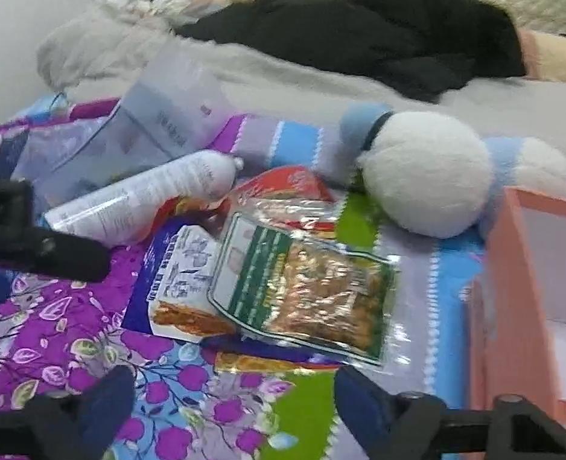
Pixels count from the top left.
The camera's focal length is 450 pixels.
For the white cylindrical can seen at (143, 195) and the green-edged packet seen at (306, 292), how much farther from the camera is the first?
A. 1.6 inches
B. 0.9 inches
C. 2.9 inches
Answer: C
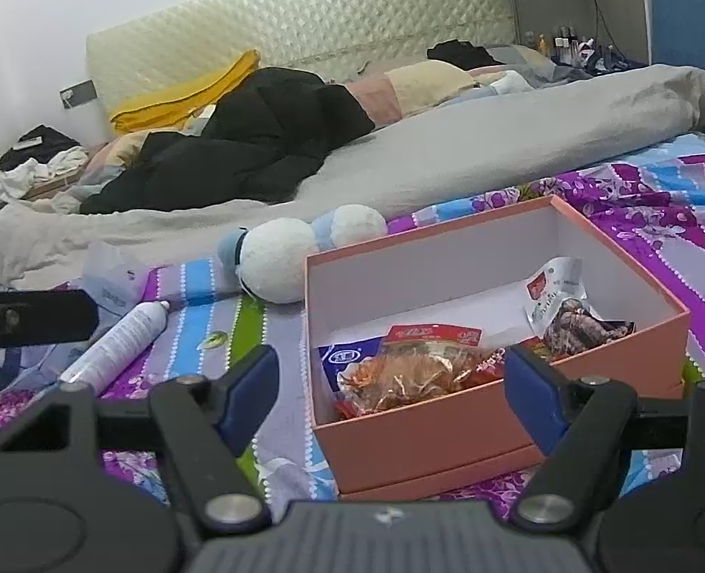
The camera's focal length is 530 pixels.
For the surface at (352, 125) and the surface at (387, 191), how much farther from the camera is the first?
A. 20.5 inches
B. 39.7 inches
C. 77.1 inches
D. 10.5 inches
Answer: D
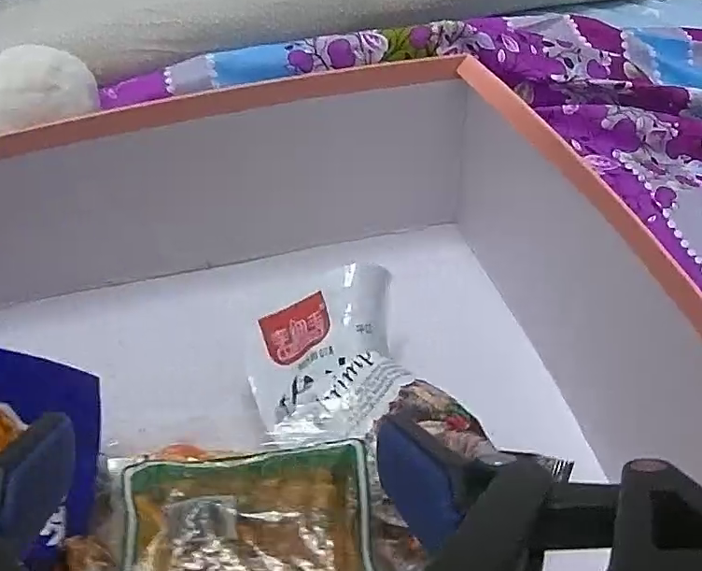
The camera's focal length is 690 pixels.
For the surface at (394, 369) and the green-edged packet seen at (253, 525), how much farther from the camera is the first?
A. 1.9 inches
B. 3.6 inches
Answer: A
